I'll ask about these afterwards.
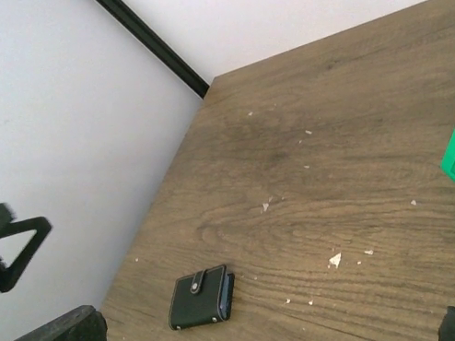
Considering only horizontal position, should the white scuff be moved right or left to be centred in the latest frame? left
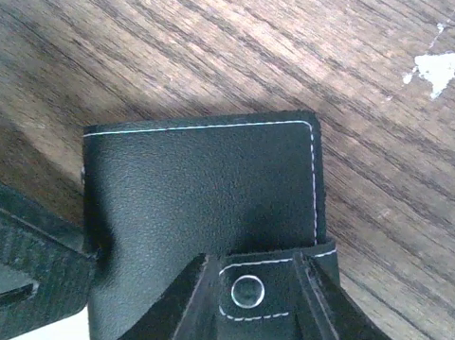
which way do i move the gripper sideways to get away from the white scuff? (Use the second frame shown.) left
